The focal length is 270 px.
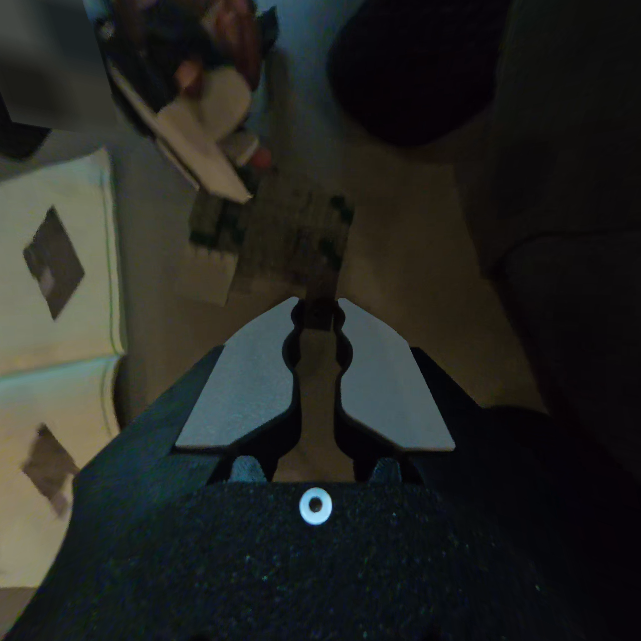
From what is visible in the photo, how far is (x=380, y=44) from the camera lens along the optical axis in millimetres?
208

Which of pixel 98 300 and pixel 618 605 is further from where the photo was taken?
pixel 98 300

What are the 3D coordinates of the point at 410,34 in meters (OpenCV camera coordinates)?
(0.069, -0.218, 0.205)

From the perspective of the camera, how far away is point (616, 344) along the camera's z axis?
12.9 cm

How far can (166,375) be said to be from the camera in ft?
0.775

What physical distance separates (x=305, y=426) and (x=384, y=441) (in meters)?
0.163

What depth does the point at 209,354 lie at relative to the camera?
90 millimetres

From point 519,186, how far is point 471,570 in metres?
0.197

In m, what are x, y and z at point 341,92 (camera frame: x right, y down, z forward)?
(0.017, -0.187, 0.221)

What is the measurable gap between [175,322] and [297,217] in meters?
0.148

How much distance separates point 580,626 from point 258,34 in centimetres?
27.9

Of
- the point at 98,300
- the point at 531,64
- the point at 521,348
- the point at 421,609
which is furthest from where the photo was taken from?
the point at 98,300

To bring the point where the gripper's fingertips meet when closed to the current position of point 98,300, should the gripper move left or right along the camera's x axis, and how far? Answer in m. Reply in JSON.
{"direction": "left", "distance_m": 0.203}

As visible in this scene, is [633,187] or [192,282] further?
[192,282]

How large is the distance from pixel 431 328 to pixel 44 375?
1.102ft

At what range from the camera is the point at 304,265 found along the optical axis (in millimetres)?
171

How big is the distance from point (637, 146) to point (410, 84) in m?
0.156

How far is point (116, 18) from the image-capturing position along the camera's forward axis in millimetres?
131

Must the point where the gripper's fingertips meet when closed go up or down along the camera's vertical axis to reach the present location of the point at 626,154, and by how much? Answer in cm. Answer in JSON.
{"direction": "up", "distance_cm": 5.9}

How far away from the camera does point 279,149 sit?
9.29 inches

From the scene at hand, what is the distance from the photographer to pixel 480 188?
0.208 metres

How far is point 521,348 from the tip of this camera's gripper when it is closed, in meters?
0.159

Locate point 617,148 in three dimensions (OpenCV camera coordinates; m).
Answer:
(0.125, -0.073, 0.113)

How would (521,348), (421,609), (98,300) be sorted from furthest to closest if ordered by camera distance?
1. (98,300)
2. (521,348)
3. (421,609)

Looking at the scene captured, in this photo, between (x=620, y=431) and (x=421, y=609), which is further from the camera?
(x=620, y=431)

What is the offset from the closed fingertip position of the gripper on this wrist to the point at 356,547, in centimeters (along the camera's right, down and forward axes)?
(0.7, 4.6, -10.0)

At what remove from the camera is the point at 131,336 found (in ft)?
0.801
